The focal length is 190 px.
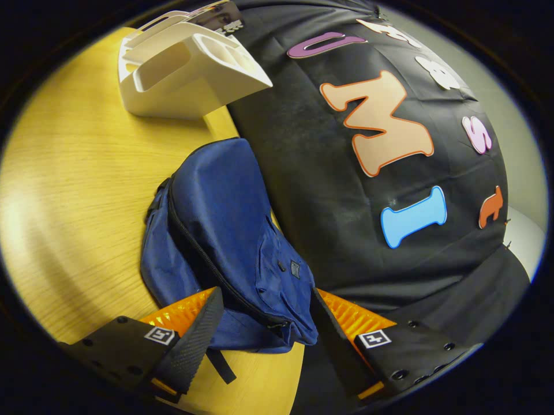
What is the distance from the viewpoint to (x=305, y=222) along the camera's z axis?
0.584 meters

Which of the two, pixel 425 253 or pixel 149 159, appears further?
pixel 425 253

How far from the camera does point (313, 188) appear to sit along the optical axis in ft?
1.833

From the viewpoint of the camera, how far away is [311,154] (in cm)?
54.0

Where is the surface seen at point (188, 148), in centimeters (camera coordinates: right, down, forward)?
(-14.2, -10.9, 26.2)

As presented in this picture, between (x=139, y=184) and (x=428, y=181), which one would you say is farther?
(x=428, y=181)

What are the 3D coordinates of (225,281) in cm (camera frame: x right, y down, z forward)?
(-4.3, 7.0, 13.9)

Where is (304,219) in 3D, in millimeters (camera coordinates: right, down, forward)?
(88, 45, 584)

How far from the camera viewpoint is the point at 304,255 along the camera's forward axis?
23.94 inches

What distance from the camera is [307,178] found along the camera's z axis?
0.557 metres

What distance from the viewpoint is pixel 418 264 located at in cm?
54.0

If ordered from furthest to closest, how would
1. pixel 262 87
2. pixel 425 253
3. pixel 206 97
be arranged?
pixel 425 253
pixel 262 87
pixel 206 97

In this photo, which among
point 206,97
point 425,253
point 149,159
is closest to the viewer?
point 149,159

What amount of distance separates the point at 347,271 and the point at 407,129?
1.960ft

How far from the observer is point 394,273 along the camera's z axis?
1.848 ft

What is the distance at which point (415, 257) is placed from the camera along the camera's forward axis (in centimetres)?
53.7

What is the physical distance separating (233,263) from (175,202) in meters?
0.079

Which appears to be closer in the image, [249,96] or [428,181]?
[428,181]

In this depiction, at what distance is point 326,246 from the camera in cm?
58.6

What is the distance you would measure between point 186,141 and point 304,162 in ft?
1.231

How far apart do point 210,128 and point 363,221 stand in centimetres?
52.9

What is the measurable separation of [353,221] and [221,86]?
536mm

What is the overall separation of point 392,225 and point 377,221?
62 millimetres
